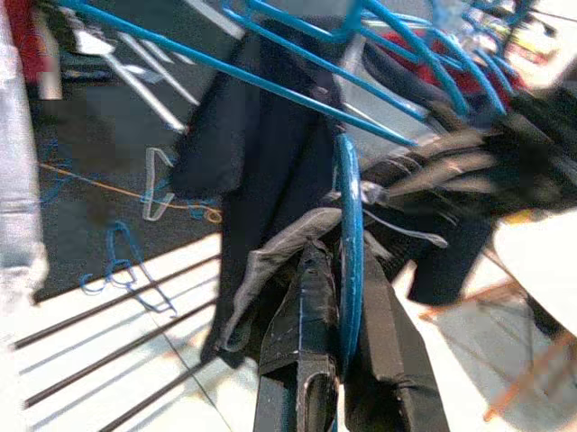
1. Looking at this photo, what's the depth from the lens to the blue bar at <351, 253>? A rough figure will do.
The blue bar at <351, 253> sits about 6 cm away.
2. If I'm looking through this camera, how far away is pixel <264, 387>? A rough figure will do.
I'd estimate 7 cm.
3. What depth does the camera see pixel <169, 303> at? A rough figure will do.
It's 91 cm away.
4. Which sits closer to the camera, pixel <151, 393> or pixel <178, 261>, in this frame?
Pixel <151, 393> is nearer the lens.
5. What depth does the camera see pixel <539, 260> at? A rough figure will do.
It's 92 cm away.
